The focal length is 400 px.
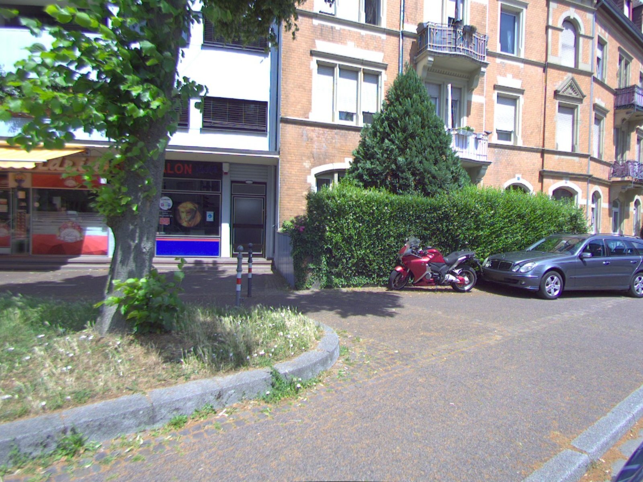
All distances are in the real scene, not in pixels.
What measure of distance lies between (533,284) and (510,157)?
334 inches

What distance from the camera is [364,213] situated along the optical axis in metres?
9.00

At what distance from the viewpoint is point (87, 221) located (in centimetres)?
1318

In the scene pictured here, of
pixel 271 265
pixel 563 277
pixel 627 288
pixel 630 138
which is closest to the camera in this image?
pixel 563 277

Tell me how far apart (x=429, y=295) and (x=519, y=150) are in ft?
33.6

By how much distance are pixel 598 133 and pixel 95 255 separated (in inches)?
835

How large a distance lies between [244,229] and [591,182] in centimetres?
1486

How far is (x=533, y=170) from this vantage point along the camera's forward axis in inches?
615

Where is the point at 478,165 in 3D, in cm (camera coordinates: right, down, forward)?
(568, -264, 1417)

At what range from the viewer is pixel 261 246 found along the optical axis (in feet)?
46.3

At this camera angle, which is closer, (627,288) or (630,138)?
(627,288)

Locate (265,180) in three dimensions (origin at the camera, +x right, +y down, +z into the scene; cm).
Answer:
(-197, -204, 1408)

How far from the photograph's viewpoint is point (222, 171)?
1344 centimetres

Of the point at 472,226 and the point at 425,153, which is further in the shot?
the point at 425,153

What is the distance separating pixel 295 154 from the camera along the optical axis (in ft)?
42.0

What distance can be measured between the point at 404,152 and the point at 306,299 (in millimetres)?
4996

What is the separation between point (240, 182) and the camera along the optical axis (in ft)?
45.7

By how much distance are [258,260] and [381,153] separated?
17.7ft

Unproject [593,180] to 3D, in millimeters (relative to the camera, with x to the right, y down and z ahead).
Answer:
(12043, -2589, 17018)

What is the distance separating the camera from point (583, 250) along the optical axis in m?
8.77

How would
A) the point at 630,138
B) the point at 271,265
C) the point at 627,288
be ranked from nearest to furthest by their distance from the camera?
the point at 627,288 → the point at 271,265 → the point at 630,138

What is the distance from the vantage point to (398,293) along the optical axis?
8.40 m

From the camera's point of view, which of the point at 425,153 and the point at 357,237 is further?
the point at 425,153
